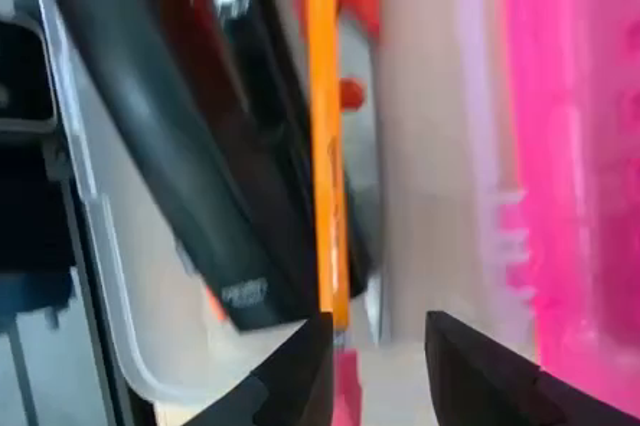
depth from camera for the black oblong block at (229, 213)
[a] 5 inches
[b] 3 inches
a
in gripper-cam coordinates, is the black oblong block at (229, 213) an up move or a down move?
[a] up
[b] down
a
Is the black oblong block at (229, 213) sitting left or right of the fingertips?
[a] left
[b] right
a
